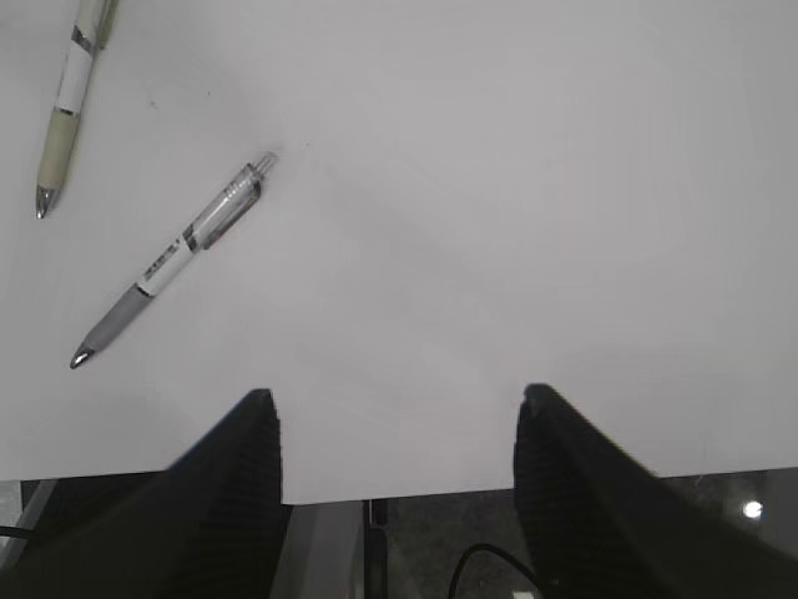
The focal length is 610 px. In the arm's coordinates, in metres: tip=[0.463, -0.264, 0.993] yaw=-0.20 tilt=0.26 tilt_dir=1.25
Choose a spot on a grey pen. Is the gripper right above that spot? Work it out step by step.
Grey pen: at (242, 192)
Spot straight below the gripper: (375, 257)
Error right in the picture ≈ -0.068 m
Error up in the picture ≈ 0.034 m
Picture right, in the arm's axes = (cos(yaw), sin(yaw)) = (cos(-0.20), sin(-0.20)) = (0.980, -0.199)
Picture up, in the arm's axes = (-sin(yaw), cos(yaw)) = (0.199, 0.980)
Move = error right * picture right + error up * picture up = -0.068 * (0.980, -0.199) + 0.034 * (0.199, 0.980) = (-0.060, 0.047) m
New position = tip + move = (0.463, -0.264) + (-0.060, 0.047) = (0.403, -0.217) m
Length of the move = sqrt((-0.060)^2 + 0.047^2) = 0.076 m
Lined up (within 0.02 m)? 0.076 >= 0.02, so no
